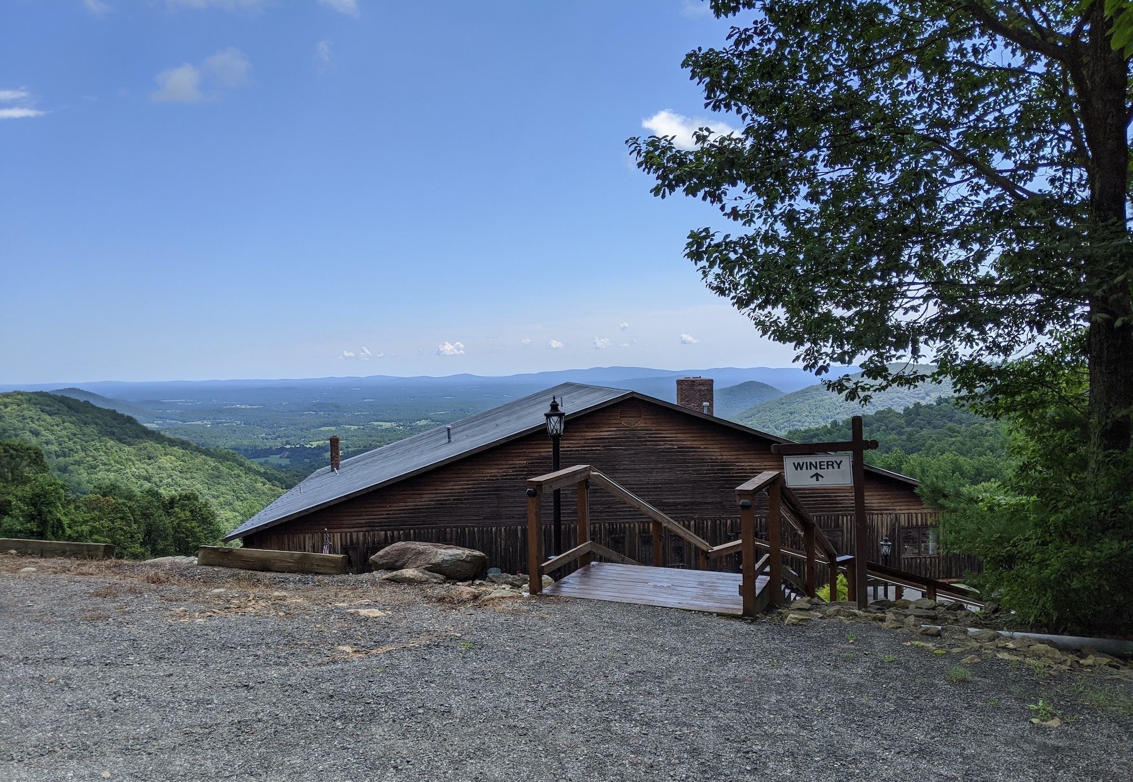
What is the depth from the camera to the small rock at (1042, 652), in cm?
608.6
